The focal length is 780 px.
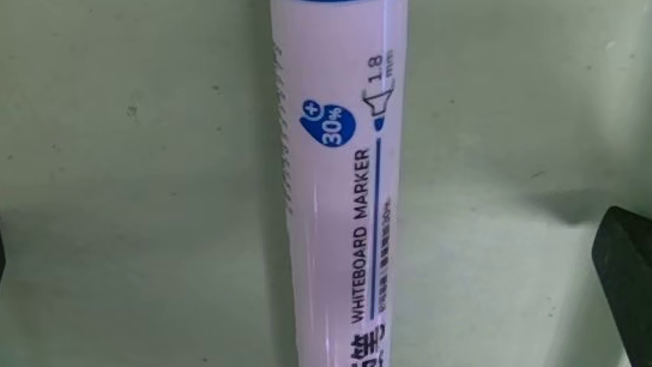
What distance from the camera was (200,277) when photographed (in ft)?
0.42

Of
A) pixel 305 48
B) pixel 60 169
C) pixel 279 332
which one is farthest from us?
pixel 279 332

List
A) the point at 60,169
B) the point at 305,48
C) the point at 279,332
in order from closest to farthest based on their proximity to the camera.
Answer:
the point at 305,48 → the point at 60,169 → the point at 279,332

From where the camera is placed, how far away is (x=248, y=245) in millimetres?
126

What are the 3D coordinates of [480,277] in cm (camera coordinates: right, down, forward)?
(2.6, 1.6, 13.7)

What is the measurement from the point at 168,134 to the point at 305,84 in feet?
0.09

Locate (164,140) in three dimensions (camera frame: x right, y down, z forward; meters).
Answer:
(-0.024, -0.006, 0.113)

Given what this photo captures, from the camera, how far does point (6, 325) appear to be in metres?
0.13

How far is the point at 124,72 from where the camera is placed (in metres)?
0.11

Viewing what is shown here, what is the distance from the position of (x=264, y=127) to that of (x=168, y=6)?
0.02m

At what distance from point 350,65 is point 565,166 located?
4.9 centimetres

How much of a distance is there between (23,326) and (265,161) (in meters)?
0.05

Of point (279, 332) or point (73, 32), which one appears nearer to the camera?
point (73, 32)

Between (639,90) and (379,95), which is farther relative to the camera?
(639,90)

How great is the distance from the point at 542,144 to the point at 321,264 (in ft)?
0.13

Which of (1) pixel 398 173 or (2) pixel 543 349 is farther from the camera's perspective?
(2) pixel 543 349

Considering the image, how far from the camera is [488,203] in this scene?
129mm

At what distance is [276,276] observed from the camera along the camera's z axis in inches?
5.14

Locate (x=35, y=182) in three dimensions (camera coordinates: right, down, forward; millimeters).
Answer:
(-44, 0, 114)

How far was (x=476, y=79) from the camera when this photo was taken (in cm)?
11.6

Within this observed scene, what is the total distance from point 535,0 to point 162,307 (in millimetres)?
74

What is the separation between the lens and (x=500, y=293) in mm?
140

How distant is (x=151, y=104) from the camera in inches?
4.33
